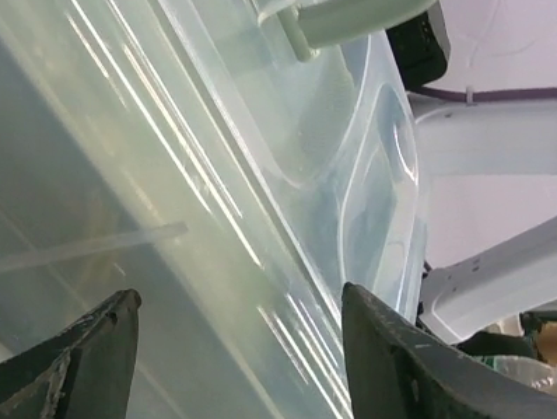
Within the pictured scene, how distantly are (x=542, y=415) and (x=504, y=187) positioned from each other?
788 millimetres

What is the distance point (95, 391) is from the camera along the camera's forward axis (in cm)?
10.4

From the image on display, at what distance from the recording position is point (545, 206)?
0.793m

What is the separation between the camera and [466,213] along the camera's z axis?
838 millimetres

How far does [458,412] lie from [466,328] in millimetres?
489

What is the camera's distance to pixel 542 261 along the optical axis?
45.5cm

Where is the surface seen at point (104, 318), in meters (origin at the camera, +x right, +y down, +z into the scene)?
(-0.037, 0.023, 0.113)

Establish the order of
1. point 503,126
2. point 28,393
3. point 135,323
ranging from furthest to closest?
point 503,126 → point 135,323 → point 28,393

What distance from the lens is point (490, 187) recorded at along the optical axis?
0.801 meters

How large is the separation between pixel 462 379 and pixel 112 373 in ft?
0.239

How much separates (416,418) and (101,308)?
7.1 centimetres

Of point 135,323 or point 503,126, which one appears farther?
point 503,126

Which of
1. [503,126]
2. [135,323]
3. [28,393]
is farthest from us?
[503,126]

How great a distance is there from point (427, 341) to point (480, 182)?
749 millimetres

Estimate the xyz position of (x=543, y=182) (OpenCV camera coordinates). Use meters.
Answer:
(0.362, -0.036, 0.772)

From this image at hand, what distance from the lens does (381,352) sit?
4.05 inches

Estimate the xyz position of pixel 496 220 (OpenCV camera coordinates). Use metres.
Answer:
(0.321, 0.017, 0.830)

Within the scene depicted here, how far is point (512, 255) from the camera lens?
482mm

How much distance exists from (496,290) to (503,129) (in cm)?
15.4

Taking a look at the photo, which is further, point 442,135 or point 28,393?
point 442,135

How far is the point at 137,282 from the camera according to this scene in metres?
0.152

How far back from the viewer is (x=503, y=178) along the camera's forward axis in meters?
0.787
